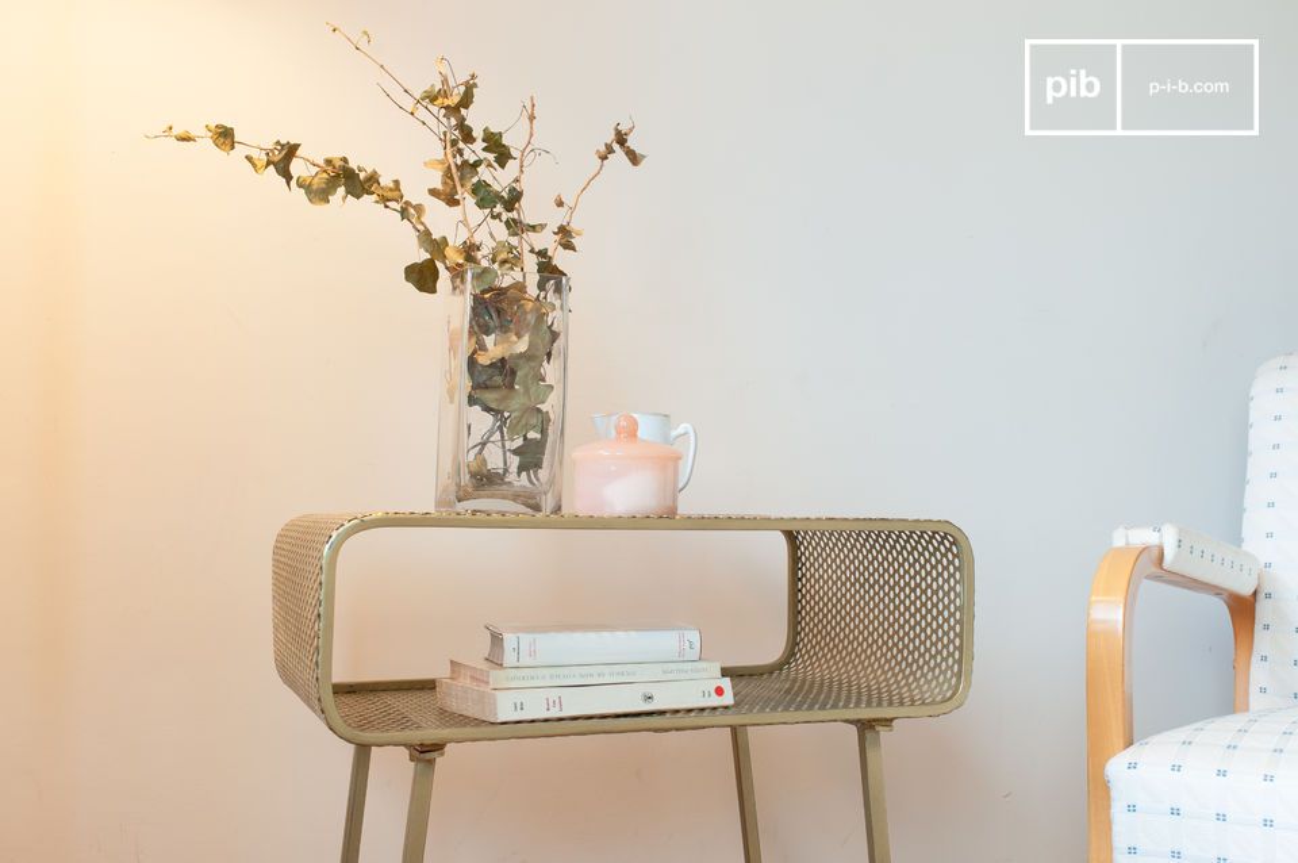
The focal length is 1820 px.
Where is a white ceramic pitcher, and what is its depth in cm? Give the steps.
Position in the image: (655, 434)
Opposite edges: (595, 414), (696, 452)
Apparent span = √((696 − 595)² + (452 − 414)²) = 108 px
True span ≈ 9.3 cm
Depth = focal length × true span ÷ apparent span = 1820 × 9.3 ÷ 108 = 156.7 cm
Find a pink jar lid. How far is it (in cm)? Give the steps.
Position in the image: (626, 445)
Opposite edges: (573, 449), (679, 451)
Apparent span = √((679 − 573)² + (451 − 449)²) = 106 px
True span ≈ 8.7 cm
Depth = focal length × true span ÷ apparent span = 1820 × 8.7 ÷ 106 = 149.4 cm
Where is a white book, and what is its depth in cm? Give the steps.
Position in the image: (580, 700)
Opposite edges: (437, 702), (732, 694)
Apparent span = √((732 − 437)² + (702 − 694)²) = 295 px
True span ≈ 23.8 cm
Depth = focal length × true span ÷ apparent span = 1820 × 23.8 ÷ 295 = 146.8 cm
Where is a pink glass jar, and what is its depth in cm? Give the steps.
Position in the image: (625, 475)
Opposite edges: (573, 476), (679, 472)
Apparent span = √((679 − 573)² + (476 − 472)²) = 106 px
True span ≈ 8.7 cm
Depth = focal length × true span ÷ apparent span = 1820 × 8.7 ÷ 106 = 149.4 cm
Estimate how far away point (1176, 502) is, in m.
2.00
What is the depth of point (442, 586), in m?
1.86
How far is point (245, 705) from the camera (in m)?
1.81
